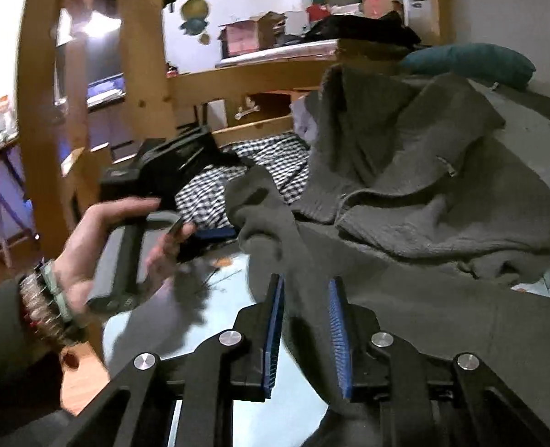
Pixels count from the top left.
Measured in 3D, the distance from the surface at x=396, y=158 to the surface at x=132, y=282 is 0.356 m.
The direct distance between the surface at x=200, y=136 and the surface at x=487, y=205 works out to 0.351 m.
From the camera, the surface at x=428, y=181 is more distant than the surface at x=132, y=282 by 0.125 m.
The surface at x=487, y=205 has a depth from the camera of 0.273 m.
